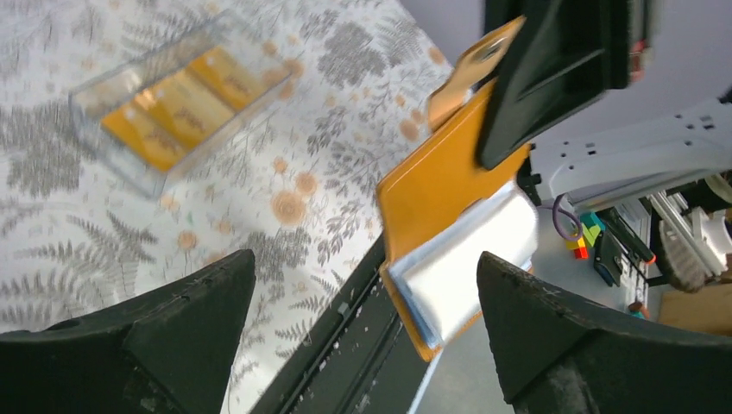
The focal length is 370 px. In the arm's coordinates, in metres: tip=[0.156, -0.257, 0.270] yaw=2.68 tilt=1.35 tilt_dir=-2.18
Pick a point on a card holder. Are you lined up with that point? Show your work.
Card holder: at (451, 202)
Going straight down, the gripper lands at: (216, 329)
Gap right in the image ≈ 0.047 m
Gap up in the image ≈ 0.034 m
Image right, in the arm's axes = (cos(yaw), sin(yaw)) = (cos(2.68), sin(2.68)) = (-0.895, 0.445)
Image up, in the arm's axes = (-sin(yaw), cos(yaw)) = (-0.445, -0.895)
Move = gap right × image right + gap up × image up = 0.047 × (-0.895, 0.445) + 0.034 × (-0.445, -0.895) = (-0.057, -0.010) m
New position = tip + move = (0.156, -0.257) + (-0.057, -0.010) = (0.099, -0.267) m
Length of the move = √((-0.057)² + (-0.010)²) = 0.058 m
Lined up (within 0.02 m)? 0.058 ≥ 0.02, so no
